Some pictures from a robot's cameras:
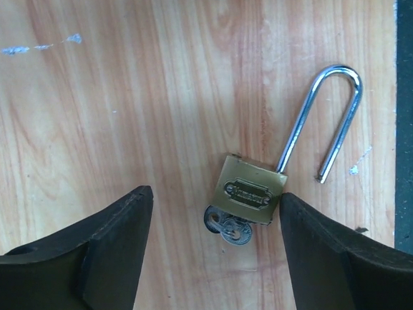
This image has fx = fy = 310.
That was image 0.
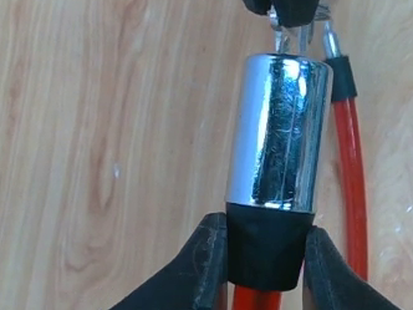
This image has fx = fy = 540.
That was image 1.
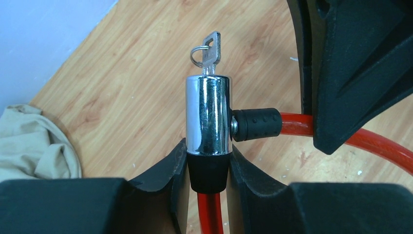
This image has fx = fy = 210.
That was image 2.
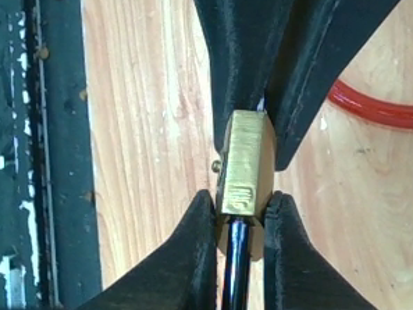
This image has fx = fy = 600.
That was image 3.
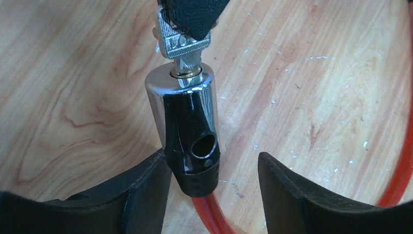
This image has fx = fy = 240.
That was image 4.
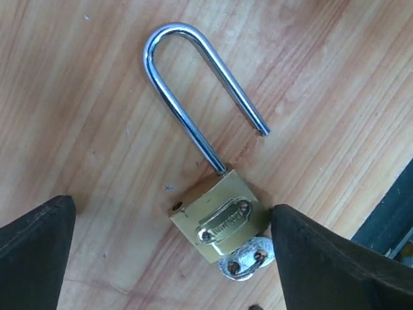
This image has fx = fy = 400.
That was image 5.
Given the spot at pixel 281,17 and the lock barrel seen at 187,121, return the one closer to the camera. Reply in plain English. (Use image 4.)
Closer: the lock barrel seen at 187,121
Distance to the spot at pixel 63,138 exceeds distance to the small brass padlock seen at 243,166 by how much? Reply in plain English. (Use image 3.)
I'd say 24.6cm.
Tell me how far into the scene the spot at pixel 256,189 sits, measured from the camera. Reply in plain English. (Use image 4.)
The depth is 18.8cm.
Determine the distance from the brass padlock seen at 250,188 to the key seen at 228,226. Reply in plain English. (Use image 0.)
They're about 2.5cm apart.
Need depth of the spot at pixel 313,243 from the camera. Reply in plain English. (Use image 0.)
Close to 9.3cm.
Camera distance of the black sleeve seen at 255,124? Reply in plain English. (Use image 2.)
Roughly 11.3cm.
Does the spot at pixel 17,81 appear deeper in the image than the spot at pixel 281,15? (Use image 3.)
Yes.
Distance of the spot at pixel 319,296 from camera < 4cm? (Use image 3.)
No.
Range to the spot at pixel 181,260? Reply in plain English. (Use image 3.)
Approximately 10.2cm.
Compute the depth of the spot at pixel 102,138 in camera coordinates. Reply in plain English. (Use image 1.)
Roughly 37.7cm from the viewpoint.
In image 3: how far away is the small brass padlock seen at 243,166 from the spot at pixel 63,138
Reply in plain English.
Approximately 26.4cm.
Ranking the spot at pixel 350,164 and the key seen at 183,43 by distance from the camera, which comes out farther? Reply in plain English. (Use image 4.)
That's the spot at pixel 350,164.
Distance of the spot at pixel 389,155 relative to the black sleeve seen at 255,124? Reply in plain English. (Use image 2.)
I get 8.5cm.
